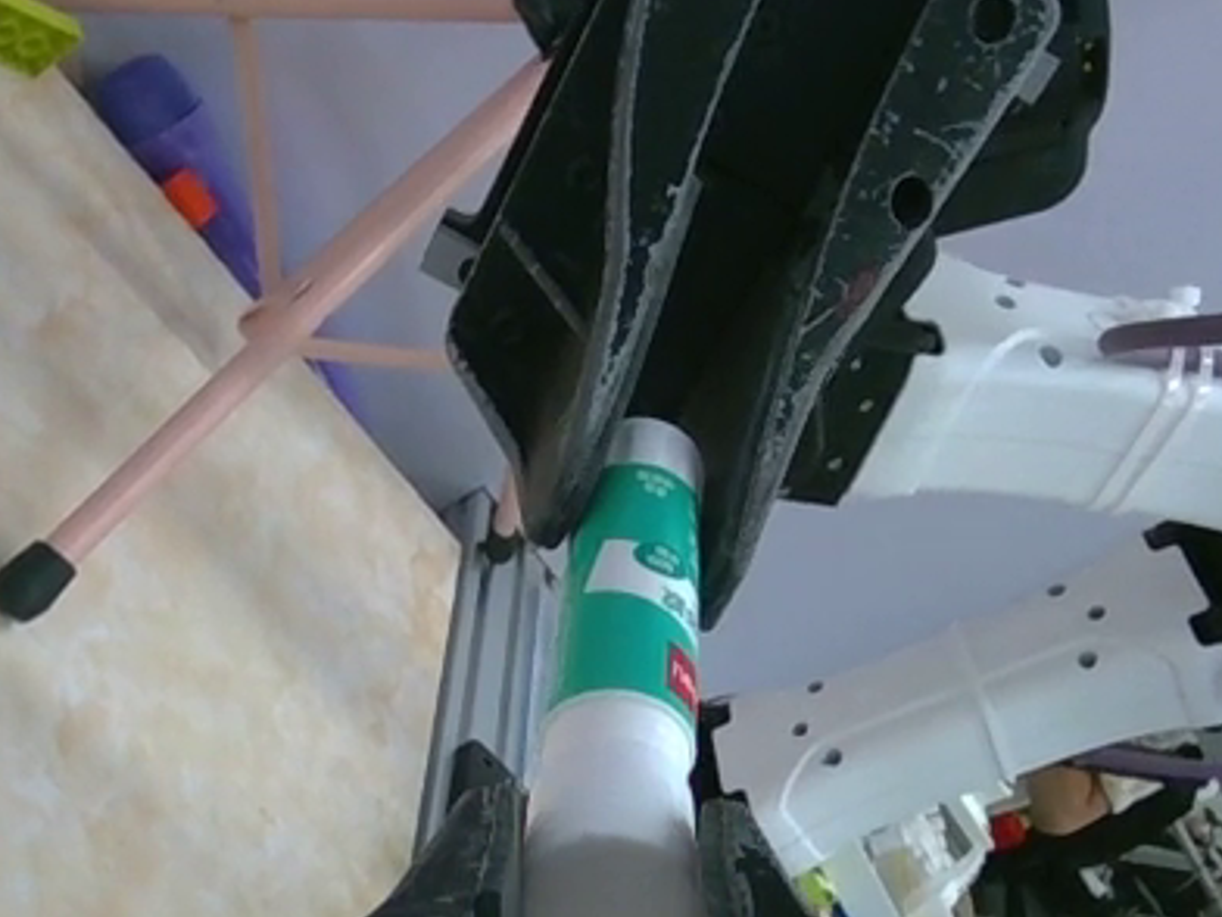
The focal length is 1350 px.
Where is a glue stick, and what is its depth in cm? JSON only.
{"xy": [615, 887], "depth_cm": 14.0}
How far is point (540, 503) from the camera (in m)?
0.20
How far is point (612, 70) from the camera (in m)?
0.23
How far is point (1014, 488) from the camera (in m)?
0.41
